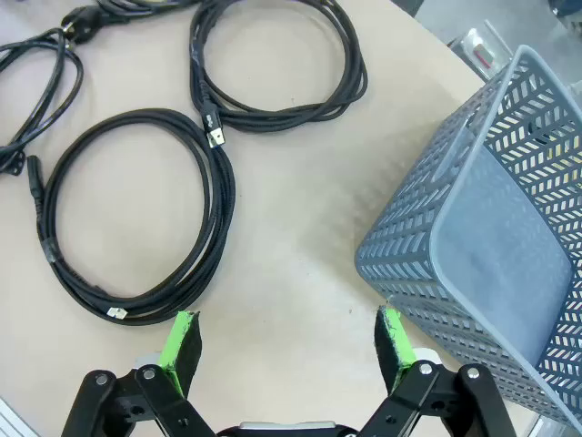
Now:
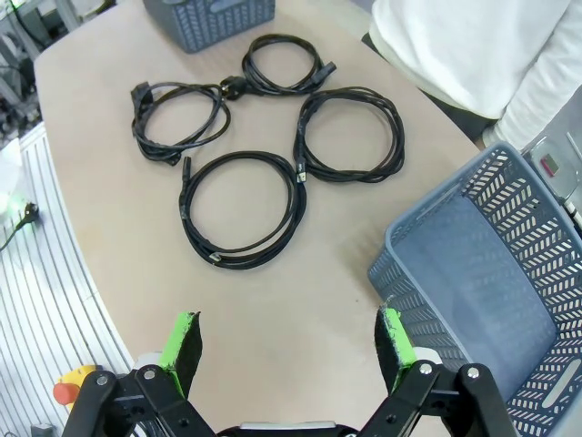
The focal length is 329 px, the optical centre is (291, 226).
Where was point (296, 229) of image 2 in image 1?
[230, 229]
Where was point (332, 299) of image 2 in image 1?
[314, 322]
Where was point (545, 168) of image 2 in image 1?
[480, 60]
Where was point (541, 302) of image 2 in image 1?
[555, 239]
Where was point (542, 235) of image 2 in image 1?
[567, 167]
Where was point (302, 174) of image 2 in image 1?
[215, 132]
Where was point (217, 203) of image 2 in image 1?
[93, 217]
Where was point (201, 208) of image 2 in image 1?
[71, 230]
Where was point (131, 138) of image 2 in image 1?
out of view
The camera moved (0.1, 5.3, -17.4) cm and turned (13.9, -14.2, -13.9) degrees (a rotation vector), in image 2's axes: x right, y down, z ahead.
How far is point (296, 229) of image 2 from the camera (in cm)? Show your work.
In image 1: (230, 229)
Lens distortion: small
Corrected for the turn = (230, 229) rotated by (-13.9, 14.2, 13.9) degrees = (303, 304)
Shift in y = 304 − 229 = 75 px
Pixels from centre = 304 − 226 = 78 px
Depth = (focal length × move down − pixels from centre × move ahead) ÷ shift = (329 × 5.3 − 78 × (-17.4)) ÷ 75 = (1743.7 − (-1357.2)) ÷ 75 = 3100.9 ÷ 75 = 41.3 cm
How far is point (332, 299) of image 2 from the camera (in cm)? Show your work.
In image 1: (314, 322)
Lens distortion: small
Corrected for the turn = (314, 322) rotated by (-13.9, 14.2, 13.9) degrees = (367, 438)
Shift in y = 438 − 299 = 139 px
Pixels from centre = 438 − 226 = 212 px
Depth = (focal length × move down − pixels from centre × move ahead) ÷ shift = (329 × 5.3 − 212 × (-17.4)) ÷ 139 = (1743.7 − (-3688.8)) ÷ 139 = 5432.5 ÷ 139 = 39.1 cm
